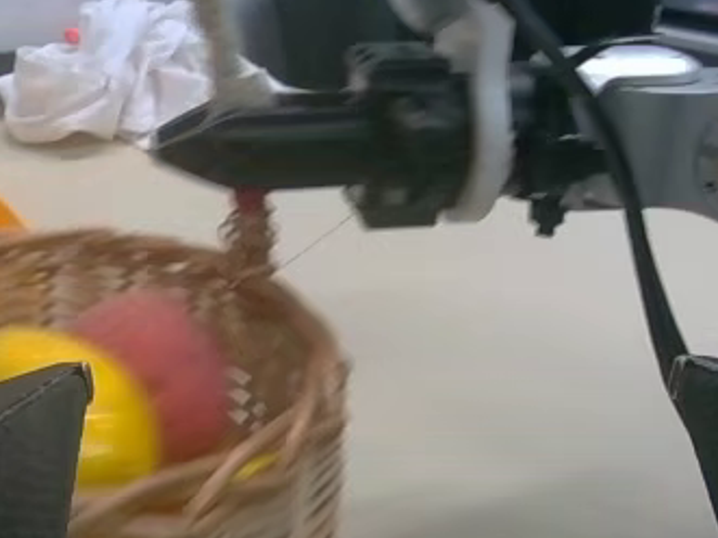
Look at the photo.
How far into the scene is the surface at x=523, y=187, counting from the camera, in m? Roughly is fine.
The surface at x=523, y=187 sits about 0.30 m away.
Is it the case that the surface at x=191, y=3 lies farther from the camera than the surface at x=627, y=66?
nope
Find the depth of the surface at x=434, y=22. Use m. Roughly is fine.
Roughly 0.28 m from the viewpoint.
In this picture, how far from the camera is the surface at x=319, y=148, in m? Roughly is fine.
It's 0.28 m away.
How far away does the surface at x=235, y=170 sit from the point where this was shot, in m? Roughly is fine.
About 0.27 m from the camera.
Could you estimate how far the surface at x=302, y=354 is from the camera, in m? Roughly is fine.
0.28 m.
